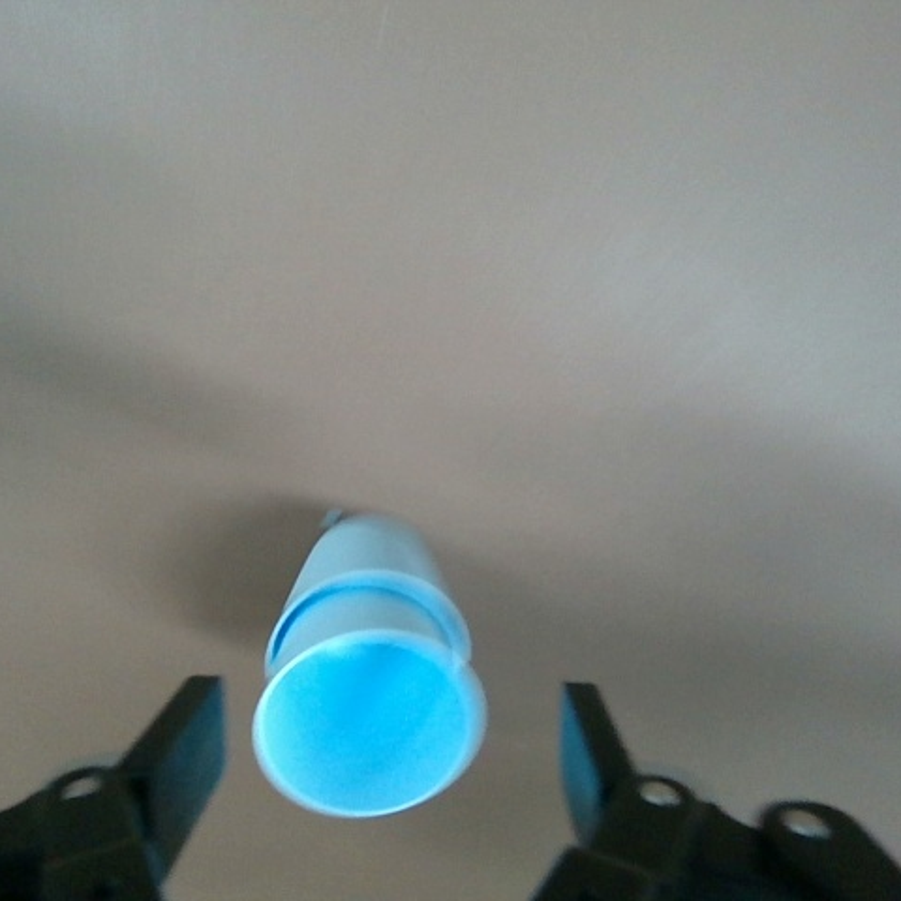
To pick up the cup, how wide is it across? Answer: Maybe 68 mm.
